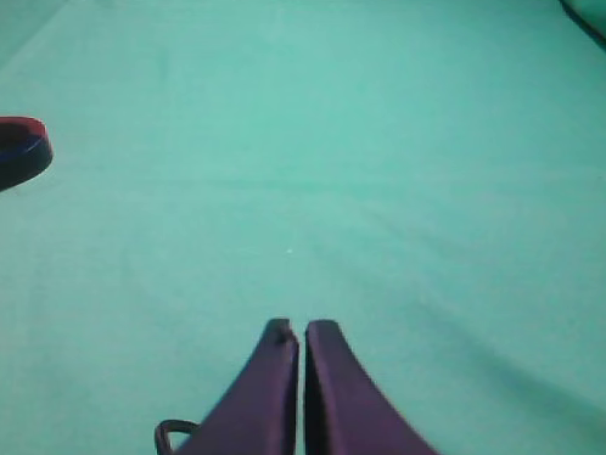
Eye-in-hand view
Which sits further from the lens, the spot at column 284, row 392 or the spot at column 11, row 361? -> The spot at column 11, row 361
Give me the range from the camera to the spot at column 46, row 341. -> Roughly 28.7 cm
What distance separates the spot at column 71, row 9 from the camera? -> Roughly 62.8 cm
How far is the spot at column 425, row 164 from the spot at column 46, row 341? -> Roughly 24.5 cm
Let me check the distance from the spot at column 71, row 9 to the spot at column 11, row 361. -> Roughly 47.2 cm
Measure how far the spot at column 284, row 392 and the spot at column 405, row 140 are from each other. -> Roughly 34.5 cm
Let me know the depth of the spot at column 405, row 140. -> Roughly 41.4 cm
